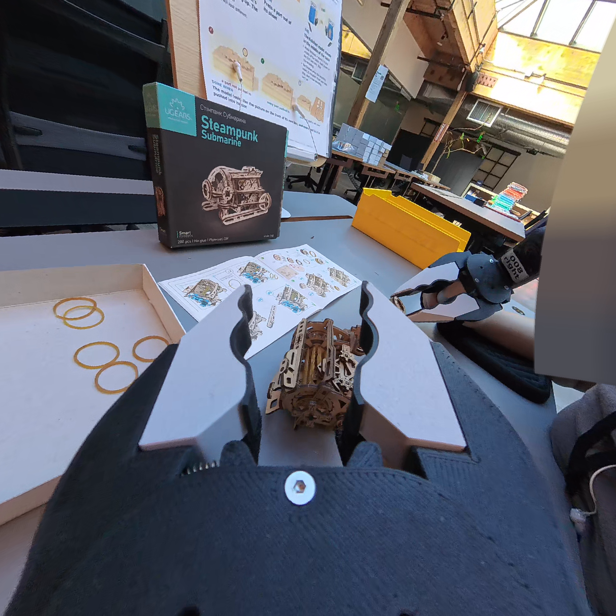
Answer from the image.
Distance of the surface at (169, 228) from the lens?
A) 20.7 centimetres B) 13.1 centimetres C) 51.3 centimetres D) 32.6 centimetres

D) 32.6 centimetres

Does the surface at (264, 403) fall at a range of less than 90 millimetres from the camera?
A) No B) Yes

A) No

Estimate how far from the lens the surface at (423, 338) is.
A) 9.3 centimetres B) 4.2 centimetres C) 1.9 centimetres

A) 9.3 centimetres

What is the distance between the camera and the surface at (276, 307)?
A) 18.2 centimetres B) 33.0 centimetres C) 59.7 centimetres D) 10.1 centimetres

B) 33.0 centimetres

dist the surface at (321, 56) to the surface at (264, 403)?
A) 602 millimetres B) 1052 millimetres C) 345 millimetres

A) 602 millimetres

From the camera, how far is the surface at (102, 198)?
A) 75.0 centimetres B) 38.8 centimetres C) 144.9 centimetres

B) 38.8 centimetres

